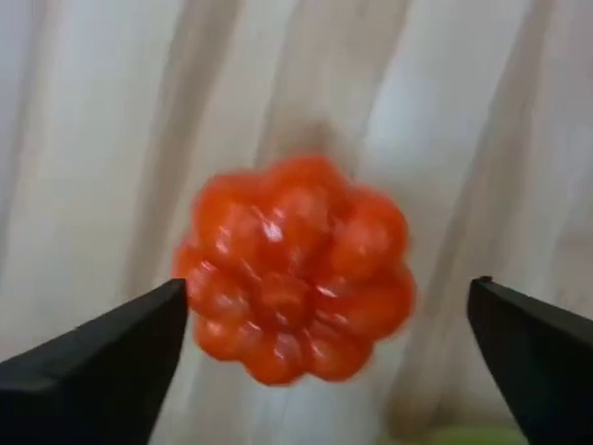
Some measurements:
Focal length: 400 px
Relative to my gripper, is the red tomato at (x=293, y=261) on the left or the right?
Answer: Left.
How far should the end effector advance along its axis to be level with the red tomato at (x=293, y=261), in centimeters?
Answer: 0.8 centimeters.
